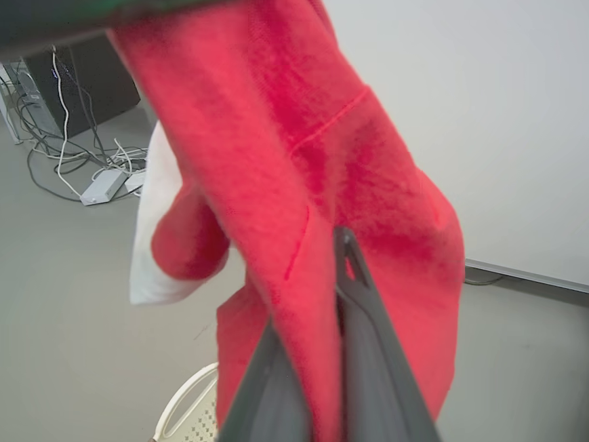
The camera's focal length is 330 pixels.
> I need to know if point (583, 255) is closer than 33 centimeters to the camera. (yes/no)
No
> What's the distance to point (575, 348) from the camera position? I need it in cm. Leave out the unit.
55.8
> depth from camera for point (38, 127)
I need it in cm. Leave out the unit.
165.8
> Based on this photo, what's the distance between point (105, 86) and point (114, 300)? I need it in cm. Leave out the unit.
143.0
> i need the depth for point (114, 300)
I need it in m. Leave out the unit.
0.807
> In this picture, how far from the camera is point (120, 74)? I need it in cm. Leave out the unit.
185.1
